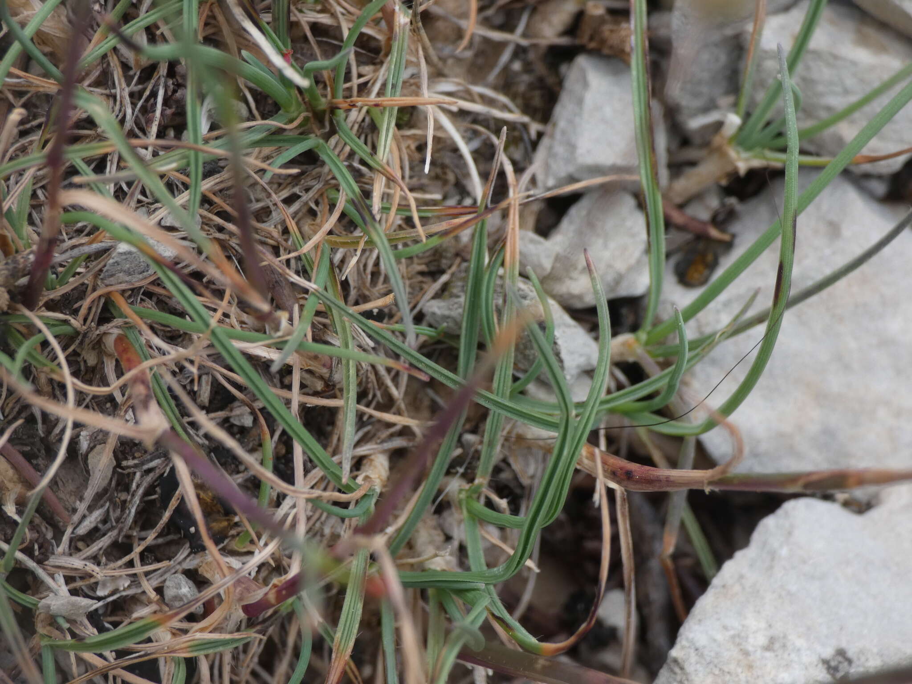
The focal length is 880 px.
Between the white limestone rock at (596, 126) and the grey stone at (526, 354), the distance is 0.037 meters.
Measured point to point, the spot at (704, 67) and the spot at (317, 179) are 0.061 meters apart.
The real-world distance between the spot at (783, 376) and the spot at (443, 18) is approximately 0.073 meters.
